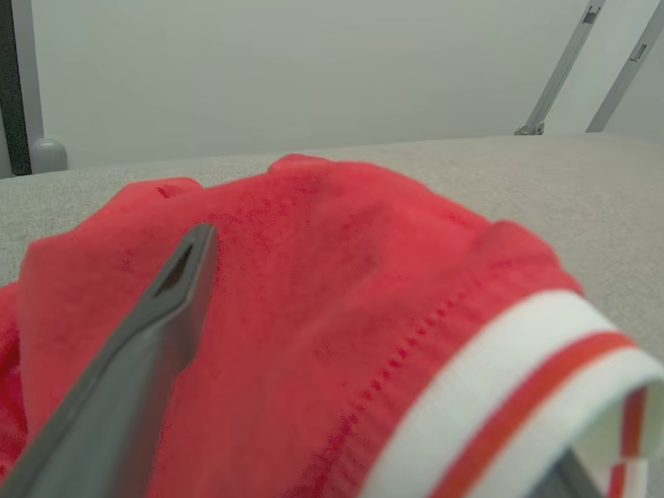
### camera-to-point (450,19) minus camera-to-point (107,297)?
The camera's distance to point (450,19) is greater than its distance to point (107,297) by 61.1 cm.

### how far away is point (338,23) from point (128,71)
Going straight from point (128,71) to point (338,23) covers 30.1 cm.

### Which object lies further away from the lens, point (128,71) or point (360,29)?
Of point (128,71) and point (360,29), the more distant from the viewpoint is point (360,29).

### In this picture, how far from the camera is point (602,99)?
The camera depth at point (602,99) is 94.3 cm.

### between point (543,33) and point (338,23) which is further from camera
Of point (543,33) and point (338,23), the more remote from the camera is point (543,33).

